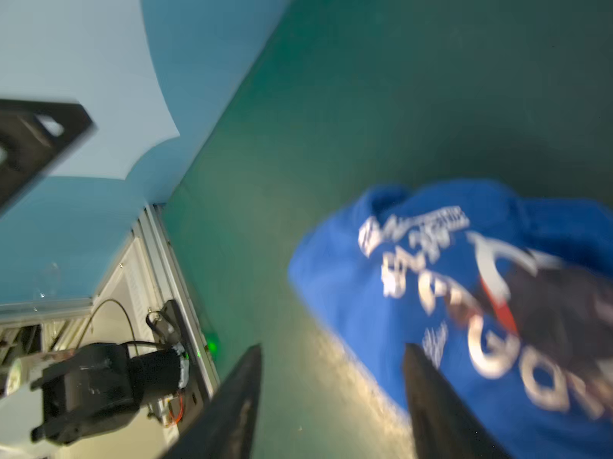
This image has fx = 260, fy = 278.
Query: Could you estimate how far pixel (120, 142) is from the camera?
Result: 45.2 cm
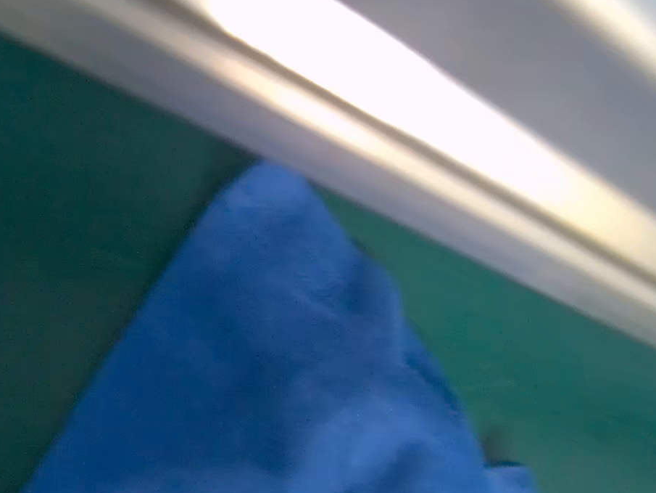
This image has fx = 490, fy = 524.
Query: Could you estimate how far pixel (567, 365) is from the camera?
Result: 18.6 cm
